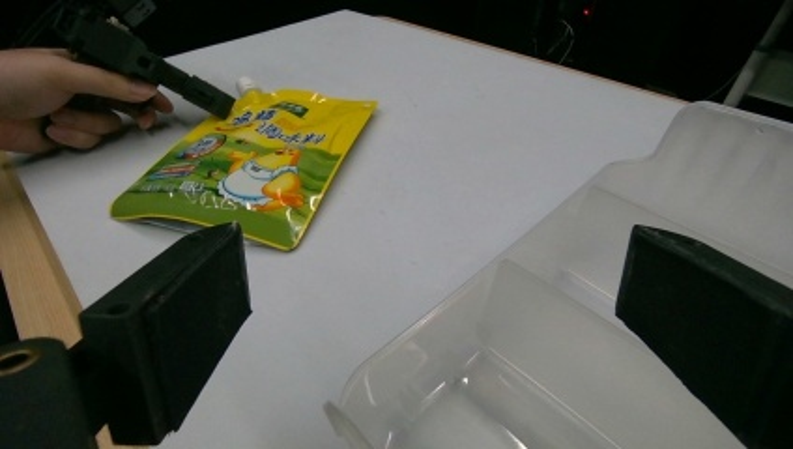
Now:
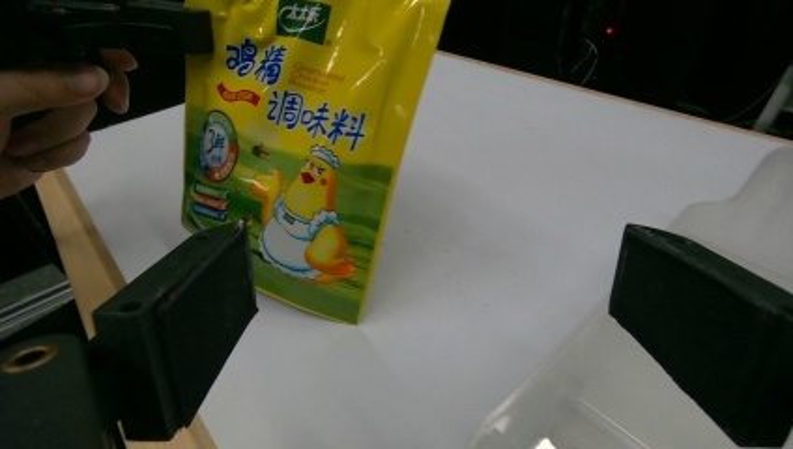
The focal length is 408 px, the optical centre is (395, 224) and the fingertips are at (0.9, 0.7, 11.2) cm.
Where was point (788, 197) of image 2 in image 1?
[699, 154]
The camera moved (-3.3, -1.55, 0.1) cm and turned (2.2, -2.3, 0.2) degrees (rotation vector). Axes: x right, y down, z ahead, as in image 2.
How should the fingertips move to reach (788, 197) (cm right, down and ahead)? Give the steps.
In image 1: (699, 154)
Lens distortion: small
Corrected for the turn = (699, 154) rotated by (-2.2, 2.3, -0.2) degrees = (723, 167)
Shift in x = 723 - 788 = -65 px
Pixels from centre = 723 - 395 = 328 px
Depth = (focal length × move right - pixels from centre × move ahead) / shift = (408 × (-3.3) - 328 × 0.1) / (-65) = (-1346.4 - 32.8) / (-65) = -1379.2 / (-65) = 21.2 cm
Right of the camera ≈ 20.6 cm
Down from the camera ≈ -1.4 cm
From the fingertips = (right, down, depth) - fingertips = (20.6, -1.4, 21.2) - (0.9, 0.7, 11.2) = (19.7, -2.1, 10.0) cm
Is that point where the fingertips would close? no
